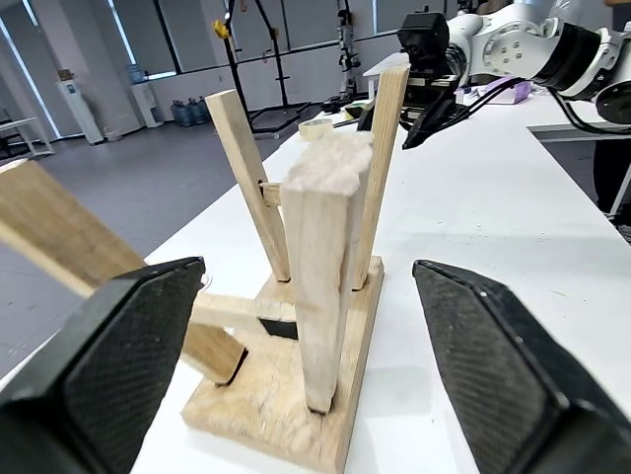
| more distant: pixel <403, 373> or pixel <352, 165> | pixel <403, 373> |
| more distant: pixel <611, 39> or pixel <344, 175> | pixel <611, 39> |
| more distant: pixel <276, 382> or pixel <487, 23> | pixel <487, 23> |
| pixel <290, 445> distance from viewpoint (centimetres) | 21.7 |
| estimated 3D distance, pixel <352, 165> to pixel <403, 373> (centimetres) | 24.2 |
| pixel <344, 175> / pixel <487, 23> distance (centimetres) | 37.8 |
